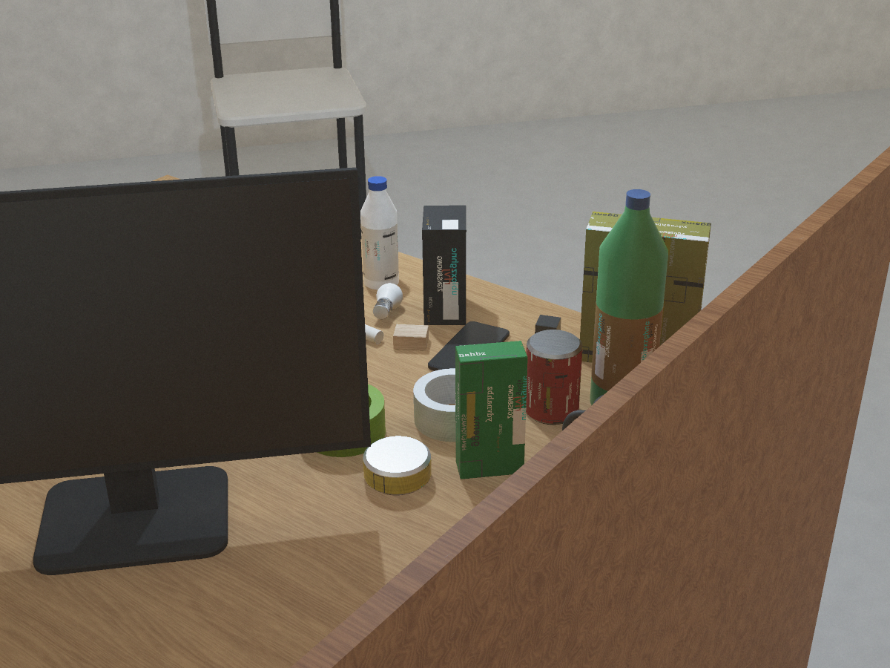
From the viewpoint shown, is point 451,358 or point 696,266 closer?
point 696,266

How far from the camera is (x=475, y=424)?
143.0 centimetres

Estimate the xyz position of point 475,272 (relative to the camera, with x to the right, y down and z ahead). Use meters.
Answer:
(0.093, -0.187, 3.527)

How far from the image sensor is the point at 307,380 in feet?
4.398

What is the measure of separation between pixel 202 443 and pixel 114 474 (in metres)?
0.114

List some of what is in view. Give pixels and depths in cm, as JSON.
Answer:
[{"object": "monitor", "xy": [173, 351], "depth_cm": 129.4}, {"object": "can", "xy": [397, 465], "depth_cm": 143.8}]

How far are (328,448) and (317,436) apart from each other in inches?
0.89

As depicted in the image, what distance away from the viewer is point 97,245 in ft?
3.997

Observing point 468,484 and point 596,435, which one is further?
point 468,484

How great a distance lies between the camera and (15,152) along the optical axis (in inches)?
167.48

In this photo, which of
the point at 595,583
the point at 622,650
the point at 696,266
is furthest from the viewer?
the point at 696,266

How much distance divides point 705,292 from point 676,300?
183.0cm

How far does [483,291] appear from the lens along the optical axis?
1.905m

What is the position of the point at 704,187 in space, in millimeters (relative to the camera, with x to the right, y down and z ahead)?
(904, -511, 4071)

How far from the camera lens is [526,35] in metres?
4.490

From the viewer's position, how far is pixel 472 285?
6.309 ft

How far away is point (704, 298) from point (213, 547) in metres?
2.294

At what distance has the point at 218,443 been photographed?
4.474 ft
